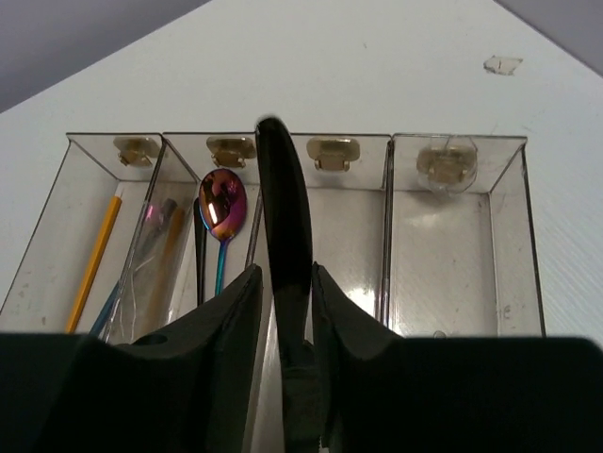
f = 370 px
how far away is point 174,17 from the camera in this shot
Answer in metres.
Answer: Its depth is about 0.435m.
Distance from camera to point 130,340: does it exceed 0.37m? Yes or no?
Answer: no
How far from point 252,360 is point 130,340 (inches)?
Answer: My estimate is 5.9in.
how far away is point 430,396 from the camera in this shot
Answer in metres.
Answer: It's roughly 0.031m from the lens.
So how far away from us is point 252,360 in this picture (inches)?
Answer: Somewhere near 4.9in.
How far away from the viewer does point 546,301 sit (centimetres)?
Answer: Estimated at 24.2cm.
